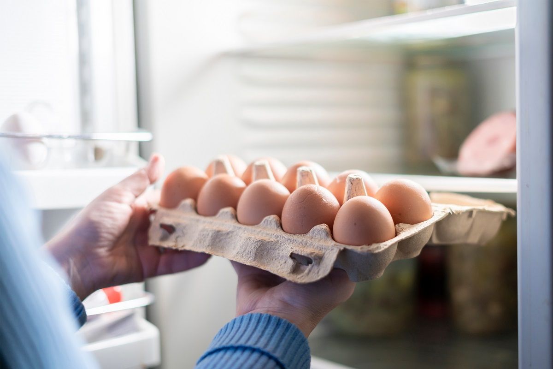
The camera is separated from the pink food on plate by 87.3 centimetres.
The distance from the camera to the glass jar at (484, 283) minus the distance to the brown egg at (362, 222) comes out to 35.0 centimetres.
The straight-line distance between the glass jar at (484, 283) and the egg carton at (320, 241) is 40.2 centimetres.
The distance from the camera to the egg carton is 59.2 centimetres.
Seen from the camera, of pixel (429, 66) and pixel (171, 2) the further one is pixel (429, 66).
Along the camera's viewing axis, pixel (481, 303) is 93.2 centimetres out.
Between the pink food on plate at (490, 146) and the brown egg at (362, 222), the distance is 34.6 centimetres.
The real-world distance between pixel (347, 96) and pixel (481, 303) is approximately 32.3 centimetres.
